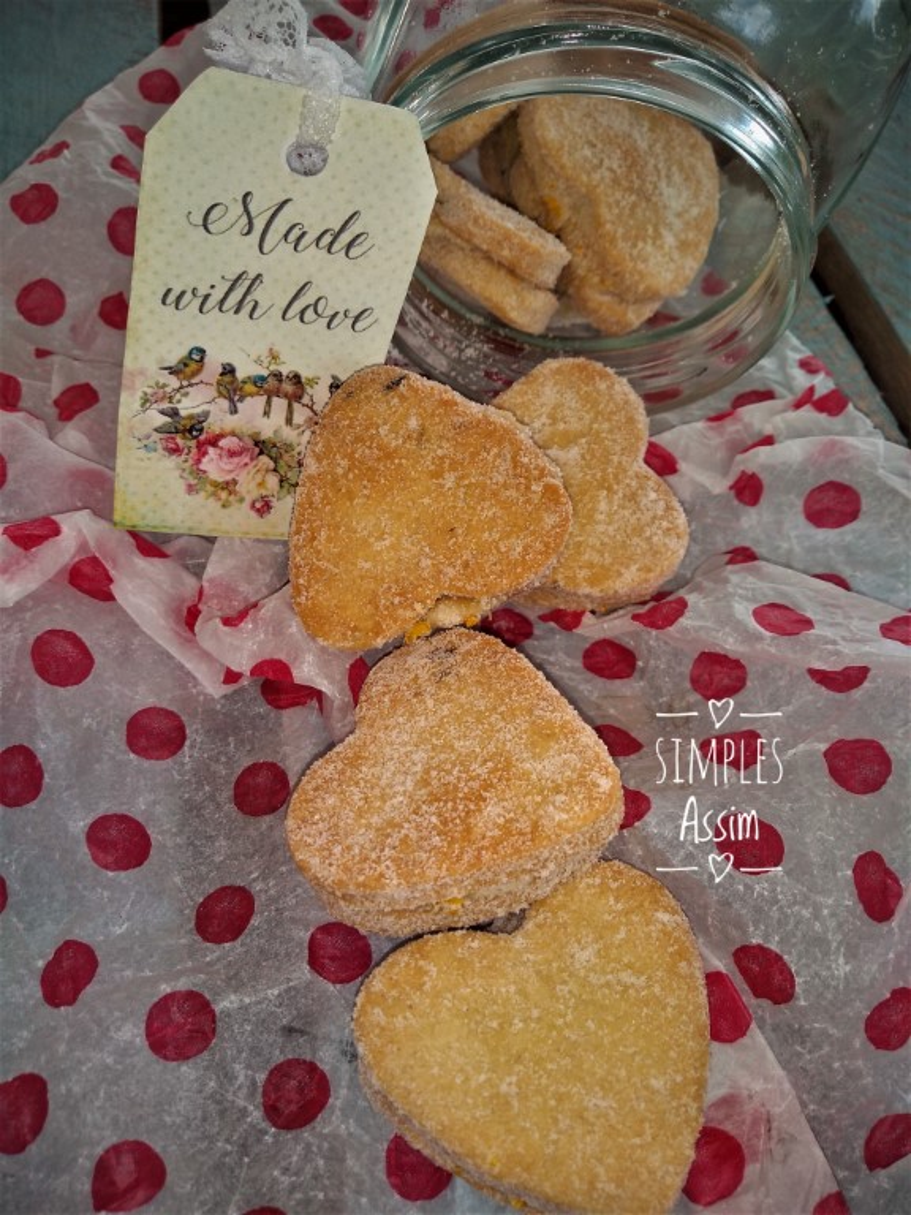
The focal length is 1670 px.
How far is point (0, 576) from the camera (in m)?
0.322
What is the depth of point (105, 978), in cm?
30.2
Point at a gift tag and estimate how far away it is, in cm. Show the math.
Location: (257, 296)
Edge pixels: (177, 530), (317, 97)
Size in pixels = sqrt((317 - 177)**2 + (530 - 97)**2) = 455 px
Real size ~ 8.4 cm
Distance = focal length * real size / size in pixels = 1670 * 8.4 / 455 = 30.8 cm
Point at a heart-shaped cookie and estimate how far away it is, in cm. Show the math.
Location: (548, 1049)
Edge pixels: (361, 1068), (706, 1030)
Size in pixels = sqrt((706 - 361)**2 + (1068 - 1030)**2) = 347 px
Real size ~ 6.0 cm
Distance = focal length * real size / size in pixels = 1670 * 6.0 / 347 = 28.9 cm
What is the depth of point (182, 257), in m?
0.303
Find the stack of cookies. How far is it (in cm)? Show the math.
Location: (573, 211)
Edge pixels: (430, 223), (715, 201)
Size in pixels = sqrt((715 - 430)**2 + (223 - 201)**2) = 286 px
Real size ~ 5.8 cm
Distance = focal length * real size / size in pixels = 1670 * 5.8 / 286 = 33.9 cm
